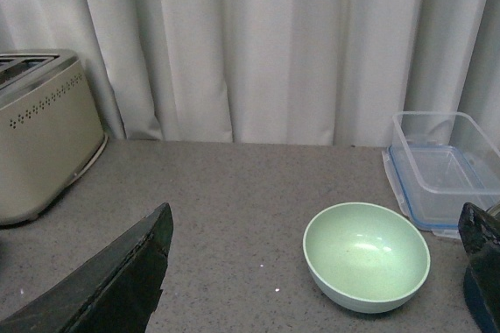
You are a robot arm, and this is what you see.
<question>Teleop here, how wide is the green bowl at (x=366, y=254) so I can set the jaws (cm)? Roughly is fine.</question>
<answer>13 centimetres.</answer>
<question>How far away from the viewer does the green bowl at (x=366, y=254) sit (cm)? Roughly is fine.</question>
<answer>43 centimetres.</answer>
